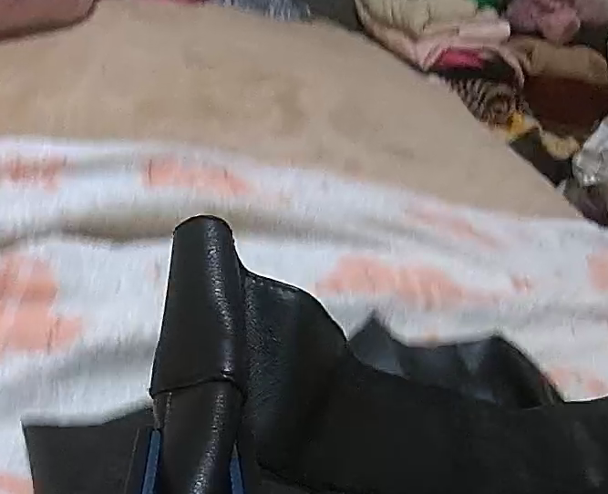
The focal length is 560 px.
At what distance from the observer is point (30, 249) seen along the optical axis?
0.312 meters

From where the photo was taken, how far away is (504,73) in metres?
1.606

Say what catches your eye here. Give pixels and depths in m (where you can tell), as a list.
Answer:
- black leather jacket [508, 457]
- tan bed [6, 92]: 0.559 m

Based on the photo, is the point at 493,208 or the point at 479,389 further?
the point at 493,208

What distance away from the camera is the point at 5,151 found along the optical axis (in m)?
0.399

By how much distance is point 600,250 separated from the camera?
29.66 inches

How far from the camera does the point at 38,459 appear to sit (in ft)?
0.675

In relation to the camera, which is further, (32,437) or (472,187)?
(472,187)

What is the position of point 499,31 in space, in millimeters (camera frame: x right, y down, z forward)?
(622, -661, 1570)

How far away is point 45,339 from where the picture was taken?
0.269 meters

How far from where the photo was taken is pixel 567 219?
0.850 meters

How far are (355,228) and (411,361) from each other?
0.530 ft

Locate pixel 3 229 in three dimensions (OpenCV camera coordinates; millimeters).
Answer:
(-186, -15, 315)

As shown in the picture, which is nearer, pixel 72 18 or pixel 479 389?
pixel 479 389

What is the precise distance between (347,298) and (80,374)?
0.670 feet

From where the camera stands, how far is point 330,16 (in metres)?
1.870

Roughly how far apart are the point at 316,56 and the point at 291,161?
685mm

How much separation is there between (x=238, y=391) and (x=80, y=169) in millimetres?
343
